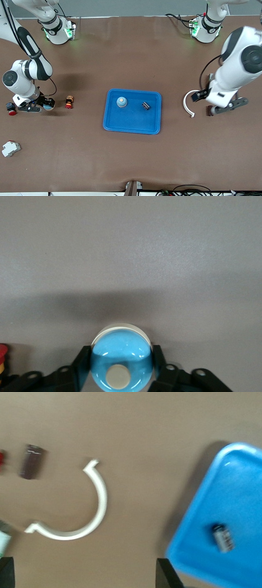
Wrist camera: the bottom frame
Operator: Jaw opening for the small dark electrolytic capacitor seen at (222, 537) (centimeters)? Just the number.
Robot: 3
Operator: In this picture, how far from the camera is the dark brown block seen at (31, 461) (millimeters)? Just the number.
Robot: 441
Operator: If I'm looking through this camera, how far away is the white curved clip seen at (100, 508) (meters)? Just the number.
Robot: 0.45
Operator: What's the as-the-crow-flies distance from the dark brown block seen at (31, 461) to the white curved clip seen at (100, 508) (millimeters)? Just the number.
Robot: 156
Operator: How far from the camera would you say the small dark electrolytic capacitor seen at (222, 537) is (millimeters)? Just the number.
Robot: 450
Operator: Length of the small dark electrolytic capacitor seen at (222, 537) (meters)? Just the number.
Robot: 0.06
